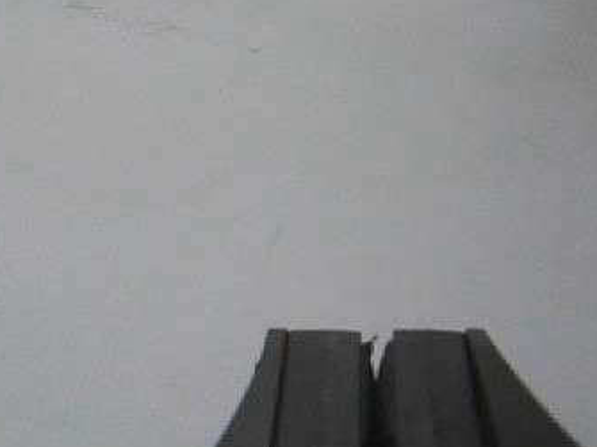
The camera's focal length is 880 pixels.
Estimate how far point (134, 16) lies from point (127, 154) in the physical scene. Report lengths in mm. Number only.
720

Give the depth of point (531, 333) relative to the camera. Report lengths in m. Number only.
1.414

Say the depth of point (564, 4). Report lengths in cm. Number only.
262.7

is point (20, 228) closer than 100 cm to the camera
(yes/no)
no

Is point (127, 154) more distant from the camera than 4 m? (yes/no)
no

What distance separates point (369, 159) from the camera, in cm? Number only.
183.9

